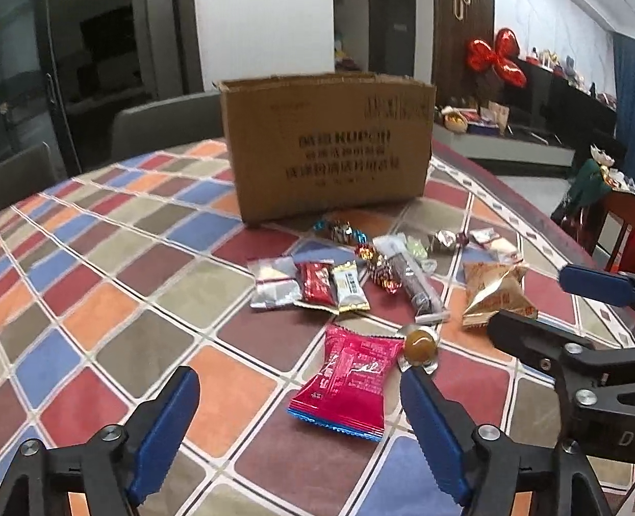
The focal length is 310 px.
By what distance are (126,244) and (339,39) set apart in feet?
13.859

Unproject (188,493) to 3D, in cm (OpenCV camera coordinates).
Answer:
(-7.2, 13.2, 12.9)

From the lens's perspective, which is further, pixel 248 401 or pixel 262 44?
pixel 262 44

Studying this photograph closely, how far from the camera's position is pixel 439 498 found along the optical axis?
12.8cm

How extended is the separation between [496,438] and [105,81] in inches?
153.38

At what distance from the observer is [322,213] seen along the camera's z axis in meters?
0.362

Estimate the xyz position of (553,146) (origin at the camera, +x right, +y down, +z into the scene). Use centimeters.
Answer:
(232.6, -115.8, 230.9)

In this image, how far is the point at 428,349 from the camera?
0.200 m

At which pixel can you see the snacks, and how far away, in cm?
(385,274), 25.9 cm

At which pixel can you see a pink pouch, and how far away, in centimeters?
[345, 384], 17.0 centimeters

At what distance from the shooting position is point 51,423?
14.6 cm

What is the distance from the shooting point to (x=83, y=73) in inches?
89.20

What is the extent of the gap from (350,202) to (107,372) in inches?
11.89

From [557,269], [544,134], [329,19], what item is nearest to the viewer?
[557,269]

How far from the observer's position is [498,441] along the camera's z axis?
0.204ft

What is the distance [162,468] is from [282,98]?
0.289 metres

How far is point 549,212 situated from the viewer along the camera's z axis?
1942 mm

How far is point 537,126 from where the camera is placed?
2450 millimetres

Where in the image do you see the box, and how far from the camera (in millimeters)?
(328, 145), 308 millimeters

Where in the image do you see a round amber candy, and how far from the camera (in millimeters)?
(419, 346), 201 millimeters

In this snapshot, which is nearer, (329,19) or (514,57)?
(329,19)
